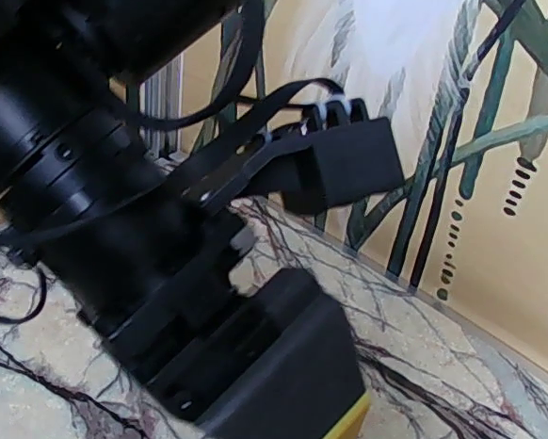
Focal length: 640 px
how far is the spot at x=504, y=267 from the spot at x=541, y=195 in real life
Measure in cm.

8.0 cm

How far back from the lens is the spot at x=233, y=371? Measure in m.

0.190 m

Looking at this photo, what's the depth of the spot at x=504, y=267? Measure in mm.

543 mm

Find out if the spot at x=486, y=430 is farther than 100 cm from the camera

Nope

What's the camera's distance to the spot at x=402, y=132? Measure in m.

0.573 m

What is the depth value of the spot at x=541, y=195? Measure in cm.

49.8 cm

